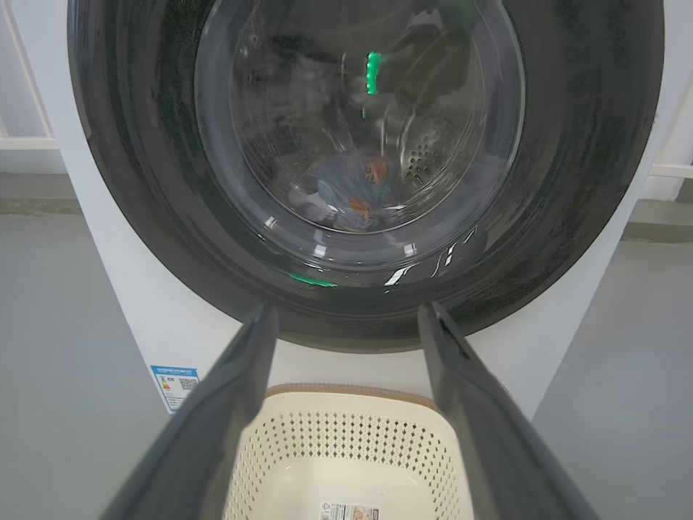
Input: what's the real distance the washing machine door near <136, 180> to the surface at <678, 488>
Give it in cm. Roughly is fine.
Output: 75 cm.
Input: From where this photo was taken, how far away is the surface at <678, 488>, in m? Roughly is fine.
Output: 0.44 m.
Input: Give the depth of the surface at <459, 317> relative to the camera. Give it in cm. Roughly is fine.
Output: 35 cm.
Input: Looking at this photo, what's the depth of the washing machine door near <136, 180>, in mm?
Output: 304 mm.
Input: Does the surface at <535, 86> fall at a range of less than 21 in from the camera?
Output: Yes.
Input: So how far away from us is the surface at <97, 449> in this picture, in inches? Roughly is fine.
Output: 20 in.
